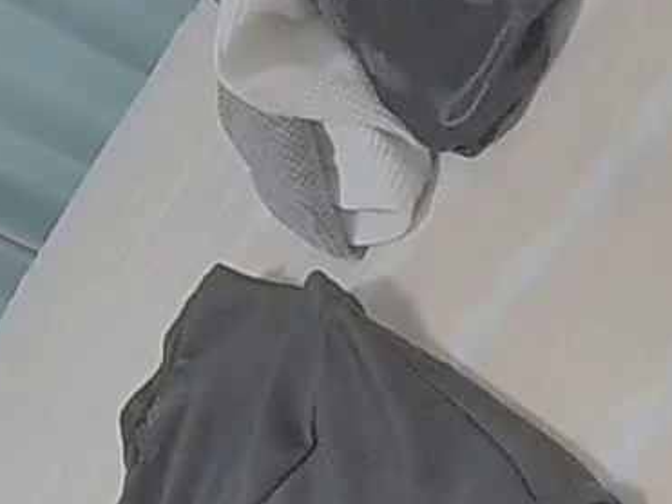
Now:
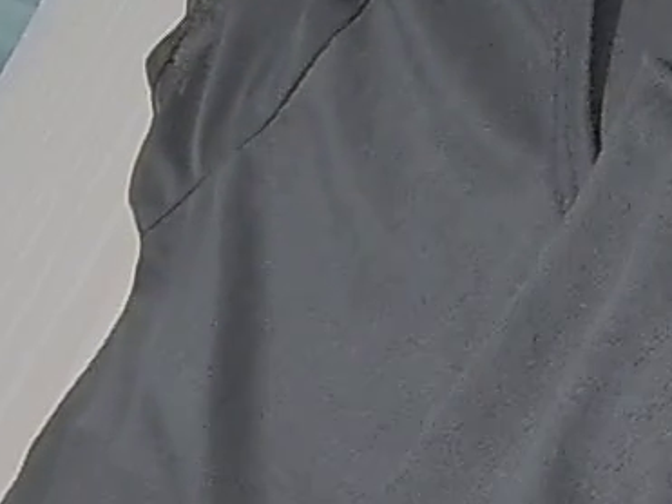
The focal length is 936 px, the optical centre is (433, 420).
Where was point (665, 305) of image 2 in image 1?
out of view
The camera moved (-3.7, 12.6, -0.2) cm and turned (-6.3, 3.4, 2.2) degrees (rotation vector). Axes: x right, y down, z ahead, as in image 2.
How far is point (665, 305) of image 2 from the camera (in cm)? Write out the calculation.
Same point in image 1: out of view, so can't triangulate
Depth by eye ~ 15.3 cm
